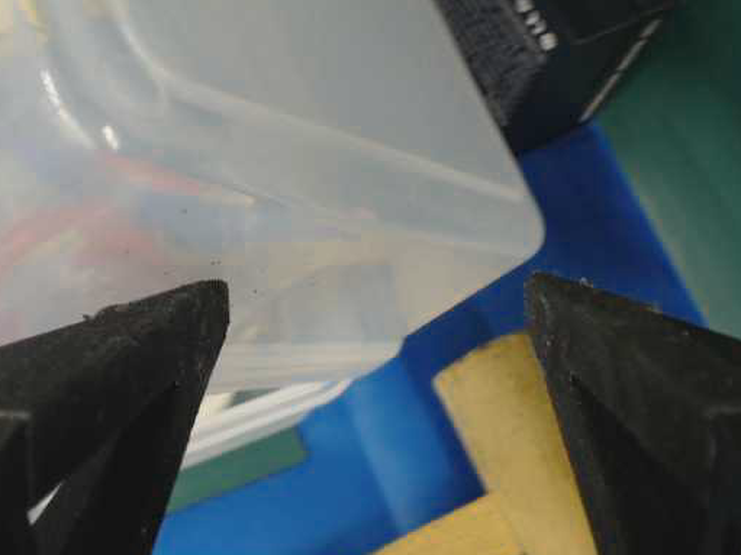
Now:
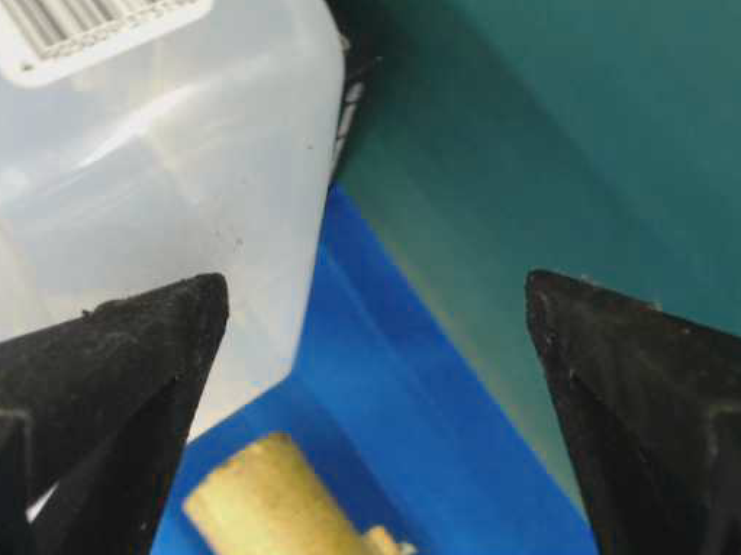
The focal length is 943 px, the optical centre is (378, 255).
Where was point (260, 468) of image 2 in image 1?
[513, 356]
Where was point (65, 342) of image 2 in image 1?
on the gripper
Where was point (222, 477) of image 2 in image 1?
[479, 358]
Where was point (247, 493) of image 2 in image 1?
[502, 376]
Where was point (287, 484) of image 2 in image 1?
[538, 377]
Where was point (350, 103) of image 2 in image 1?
[641, 38]
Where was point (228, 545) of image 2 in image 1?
[474, 421]
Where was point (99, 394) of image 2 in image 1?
on the gripper
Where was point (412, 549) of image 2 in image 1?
hidden
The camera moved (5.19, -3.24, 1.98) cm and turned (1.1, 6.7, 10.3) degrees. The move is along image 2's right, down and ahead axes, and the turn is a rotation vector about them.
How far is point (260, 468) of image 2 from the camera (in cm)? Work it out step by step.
Match in image 1: (513, 356)
Lens distortion: small
Without the rotation = (513, 356) rotated by (-1.1, -6.7, -10.3) degrees = (420, 357)
Shift in x = 420 - 260 = 160 px
Pixels from centre = 420 - 378 = 42 px
Depth = (focal length * move right - pixels from centre * move ahead) / shift = (943 * 5.19 - 42 * 1.98) / 160 = (4894.17 - 83.16) / 160 = 4811.01 / 160 = 30.1 cm
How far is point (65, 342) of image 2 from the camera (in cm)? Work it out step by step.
Match in image 1: it moves with the camera, so can't triangulate
Estimated depth ~ 11.1 cm
